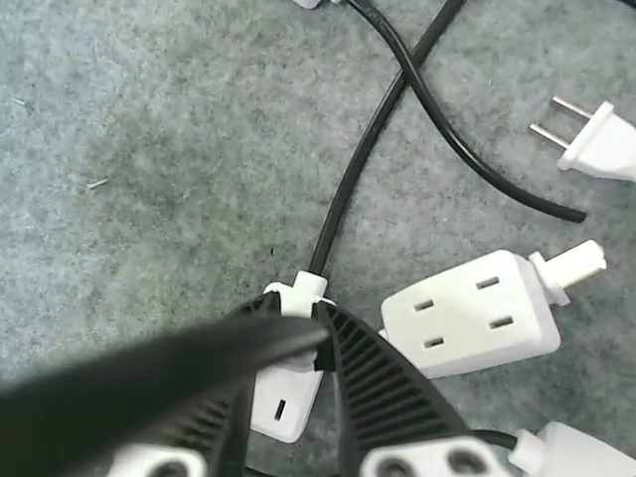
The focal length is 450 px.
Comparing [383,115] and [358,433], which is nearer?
[358,433]

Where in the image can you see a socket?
(283, 402)

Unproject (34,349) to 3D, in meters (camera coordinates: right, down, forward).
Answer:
(-0.134, 0.056, 0.218)

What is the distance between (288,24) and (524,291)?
0.538ft

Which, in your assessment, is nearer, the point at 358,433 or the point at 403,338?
the point at 358,433

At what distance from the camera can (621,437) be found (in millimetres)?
158

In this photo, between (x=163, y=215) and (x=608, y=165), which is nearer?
(x=608, y=165)

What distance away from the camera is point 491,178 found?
0.573ft

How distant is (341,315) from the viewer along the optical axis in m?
0.124

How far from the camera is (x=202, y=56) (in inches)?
9.03

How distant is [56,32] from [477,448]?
0.295 m

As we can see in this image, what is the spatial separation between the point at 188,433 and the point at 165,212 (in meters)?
0.152

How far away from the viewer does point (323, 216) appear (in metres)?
0.198

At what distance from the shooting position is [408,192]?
192 millimetres

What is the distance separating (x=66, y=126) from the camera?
246 mm

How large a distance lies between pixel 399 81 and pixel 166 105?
118 mm

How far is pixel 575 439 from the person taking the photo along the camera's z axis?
0.516 ft

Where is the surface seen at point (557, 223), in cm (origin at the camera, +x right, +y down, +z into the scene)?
(9.4, -0.4, 17.4)
